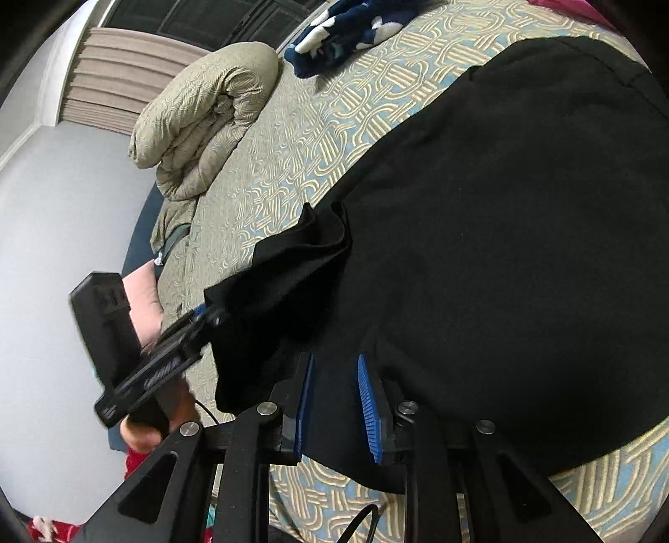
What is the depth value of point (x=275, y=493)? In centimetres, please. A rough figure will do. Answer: Its depth is about 21 centimetres.
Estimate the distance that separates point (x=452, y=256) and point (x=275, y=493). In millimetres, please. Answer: That's roughly 285 millimetres.
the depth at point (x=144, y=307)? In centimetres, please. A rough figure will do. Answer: That's 84 centimetres.
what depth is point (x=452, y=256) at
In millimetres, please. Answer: It's 134 millimetres away.
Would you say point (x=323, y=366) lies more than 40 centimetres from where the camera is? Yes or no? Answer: No.
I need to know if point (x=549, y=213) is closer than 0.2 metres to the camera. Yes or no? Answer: Yes.
